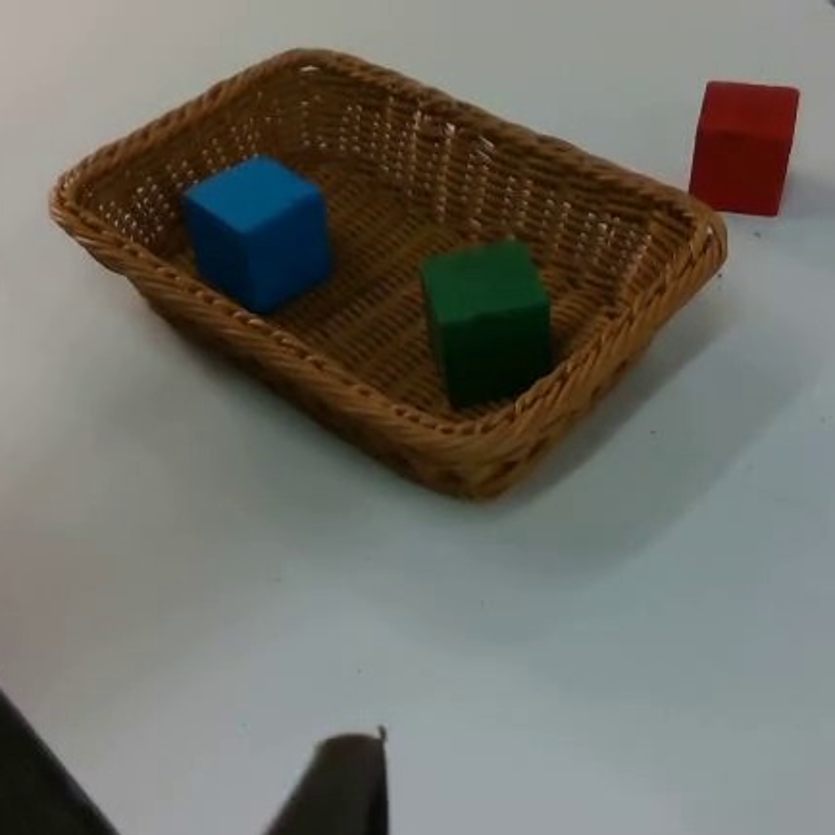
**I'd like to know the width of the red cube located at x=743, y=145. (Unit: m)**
approx. 0.049 m

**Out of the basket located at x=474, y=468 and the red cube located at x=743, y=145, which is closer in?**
the basket

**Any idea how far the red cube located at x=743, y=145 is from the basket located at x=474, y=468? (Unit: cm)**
approx. 25.6 cm

